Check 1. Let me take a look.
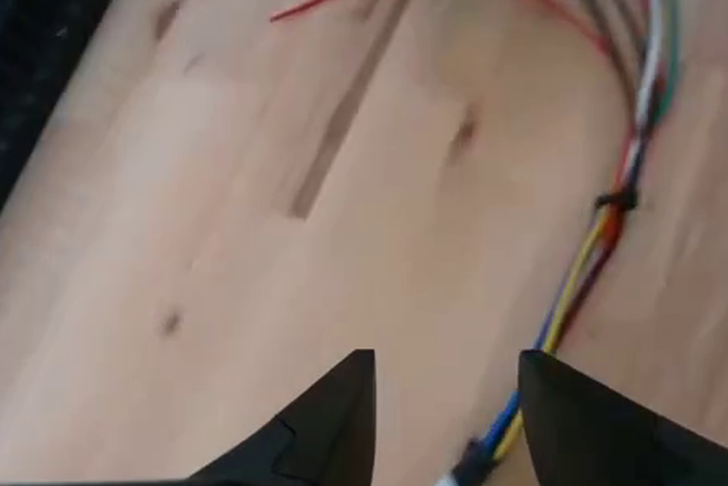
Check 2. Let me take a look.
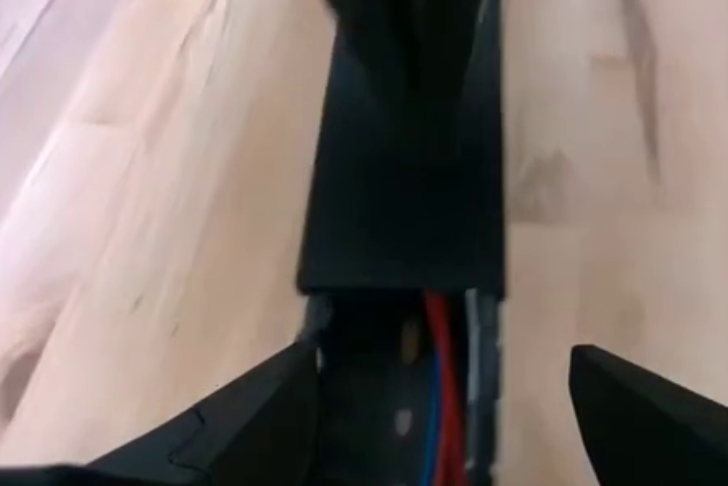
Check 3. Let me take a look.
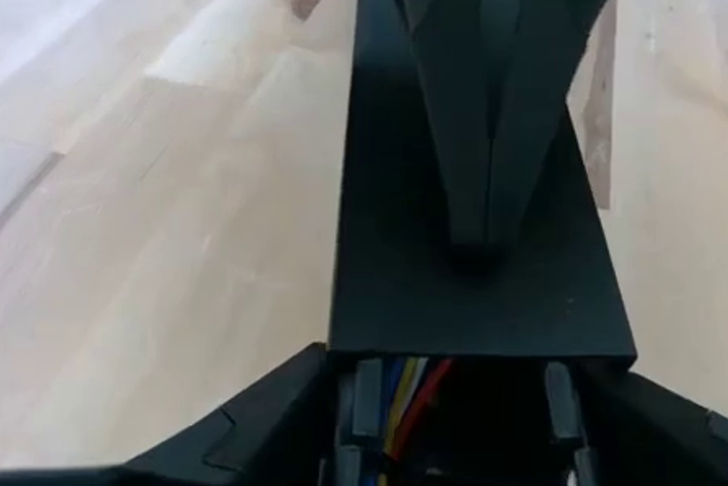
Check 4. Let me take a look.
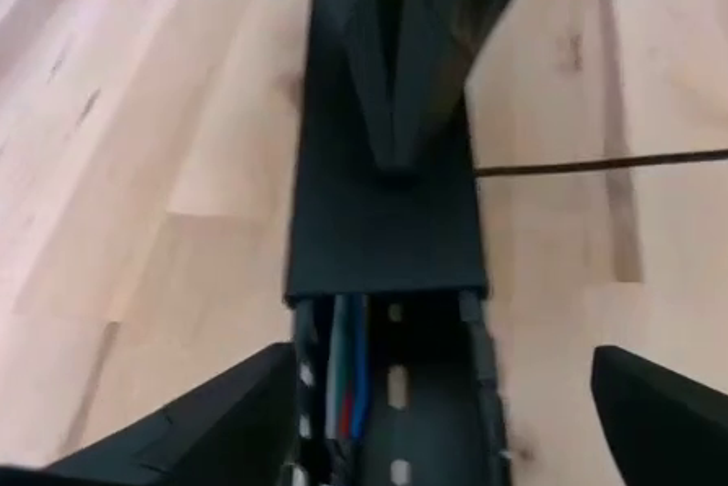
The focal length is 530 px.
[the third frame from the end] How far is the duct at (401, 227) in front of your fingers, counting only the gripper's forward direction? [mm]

32 millimeters

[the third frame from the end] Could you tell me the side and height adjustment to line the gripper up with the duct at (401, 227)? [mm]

left by 11 millimeters, then up by 23 millimeters

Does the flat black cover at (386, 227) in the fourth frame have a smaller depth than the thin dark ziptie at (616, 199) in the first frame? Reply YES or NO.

YES

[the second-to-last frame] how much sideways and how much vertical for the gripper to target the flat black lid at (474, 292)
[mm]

right by 2 millimeters, then up by 21 millimeters

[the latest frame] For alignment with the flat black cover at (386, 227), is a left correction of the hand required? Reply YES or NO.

YES

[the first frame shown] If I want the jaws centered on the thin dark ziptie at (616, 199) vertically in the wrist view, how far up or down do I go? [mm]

up by 20 millimeters

